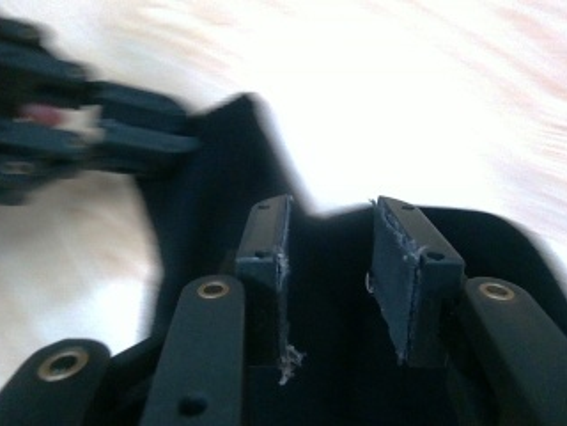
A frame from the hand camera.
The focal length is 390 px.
Q1. Is the spot at column 128, row 155 less than 22 cm out from the lens? (Y/N)
A1. Y

Q2. Estimate the distance between the camera and the spot at column 139, row 173. Report lengths in cm. Roughly is fine. Leave out the unit.
A2. 17

Q3. How far off is the spot at column 415, row 279 from whoever took this picture in cm? Roughly is fine. Leave out the unit.
A3. 7

Q4. Guess how far the spot at column 146, row 256 is from the lens. Report lengths in cm. Roughly is fine. Leave out the unit.
A4. 18

Q5. Camera-to-spot at column 353, row 164 range in cm? Roughly is fine. Leave out the unit.
A5. 18

Q6. Straight-line distance, the spot at column 433, row 63 to the spot at column 415, row 279 in cm? Roughly is fine. Leave out the unit.
A6. 15

Q7. Compute the depth of the spot at column 433, row 63 in camera coordinates. Report lengths in cm. Roughly is fine. Leave out the unit.
A7. 19

